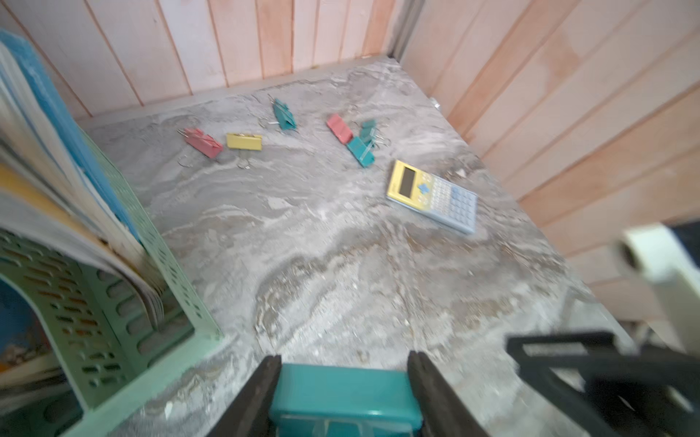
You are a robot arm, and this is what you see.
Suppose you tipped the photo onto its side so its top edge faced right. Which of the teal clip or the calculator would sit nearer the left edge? The teal clip.
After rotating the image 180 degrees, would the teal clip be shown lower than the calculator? No.
